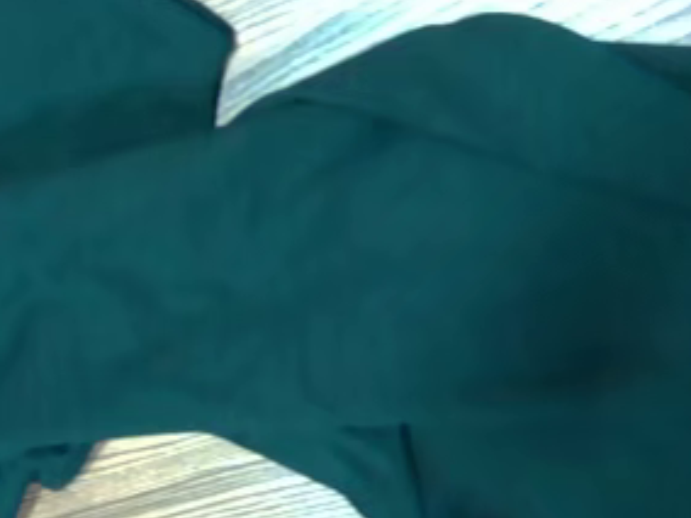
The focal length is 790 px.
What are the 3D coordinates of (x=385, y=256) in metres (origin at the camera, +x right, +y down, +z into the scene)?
(0.019, -0.001, 0.373)

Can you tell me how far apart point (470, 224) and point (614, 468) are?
131 millimetres

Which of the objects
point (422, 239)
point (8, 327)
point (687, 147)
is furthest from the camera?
point (8, 327)

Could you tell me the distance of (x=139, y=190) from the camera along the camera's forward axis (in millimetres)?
390

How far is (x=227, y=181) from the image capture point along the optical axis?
1.267 ft

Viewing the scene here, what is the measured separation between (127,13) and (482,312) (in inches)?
8.84

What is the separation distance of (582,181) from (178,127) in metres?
0.194

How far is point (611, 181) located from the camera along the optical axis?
0.346 meters

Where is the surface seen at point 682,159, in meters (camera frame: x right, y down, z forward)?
(0.145, -0.043, 0.337)

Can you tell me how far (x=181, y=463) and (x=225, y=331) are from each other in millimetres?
79

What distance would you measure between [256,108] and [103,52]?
8.9 centimetres

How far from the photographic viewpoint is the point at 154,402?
400 mm

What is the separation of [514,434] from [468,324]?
0.057 metres

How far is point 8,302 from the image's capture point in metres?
0.395

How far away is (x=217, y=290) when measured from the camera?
1.291 feet

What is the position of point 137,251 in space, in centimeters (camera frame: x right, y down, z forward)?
(-10.4, -0.3, 40.1)

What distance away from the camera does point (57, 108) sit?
0.406 meters

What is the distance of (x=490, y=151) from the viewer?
0.357 m

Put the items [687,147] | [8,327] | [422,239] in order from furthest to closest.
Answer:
[8,327], [422,239], [687,147]

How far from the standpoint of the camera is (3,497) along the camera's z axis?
429 mm

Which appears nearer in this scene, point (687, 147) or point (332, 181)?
point (687, 147)

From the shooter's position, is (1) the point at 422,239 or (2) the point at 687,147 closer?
(2) the point at 687,147

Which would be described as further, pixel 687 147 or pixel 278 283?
pixel 278 283
